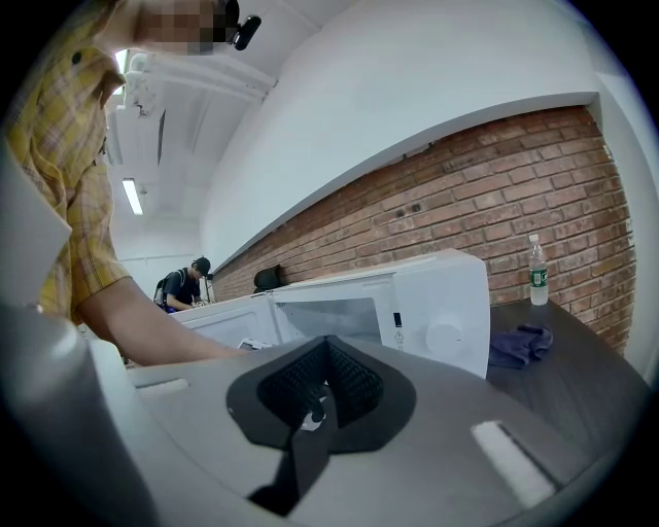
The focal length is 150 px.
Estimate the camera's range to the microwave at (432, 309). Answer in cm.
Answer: 14.3 cm.
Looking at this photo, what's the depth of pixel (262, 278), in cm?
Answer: 121.3 cm.
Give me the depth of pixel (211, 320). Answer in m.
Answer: 0.283 m.
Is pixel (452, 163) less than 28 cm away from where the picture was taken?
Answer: Nope.
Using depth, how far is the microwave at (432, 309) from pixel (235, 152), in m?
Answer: 2.297 m.
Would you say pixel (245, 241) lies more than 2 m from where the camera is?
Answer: Nope.
